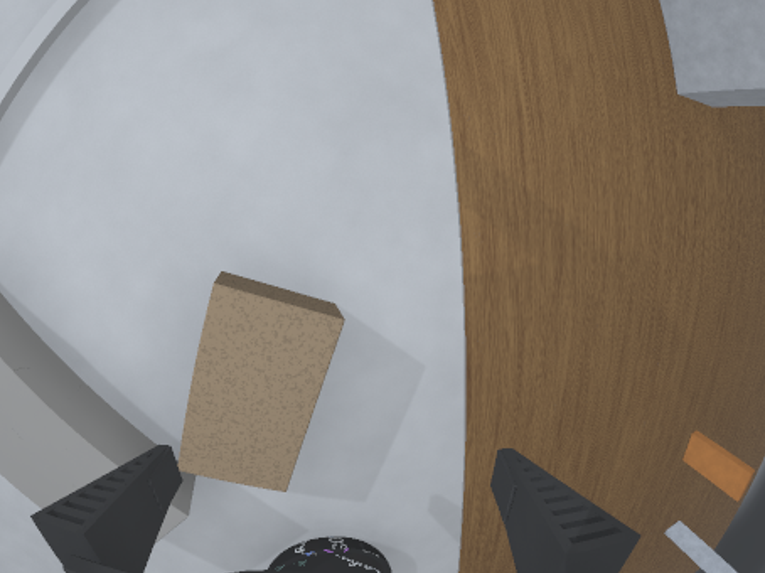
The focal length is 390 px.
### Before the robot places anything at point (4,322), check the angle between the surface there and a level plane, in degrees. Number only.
90

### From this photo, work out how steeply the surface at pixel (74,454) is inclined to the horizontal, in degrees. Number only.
0

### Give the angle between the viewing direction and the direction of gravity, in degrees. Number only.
20

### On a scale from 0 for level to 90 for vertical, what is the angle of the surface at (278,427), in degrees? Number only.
0

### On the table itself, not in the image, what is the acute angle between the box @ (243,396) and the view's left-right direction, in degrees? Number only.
69

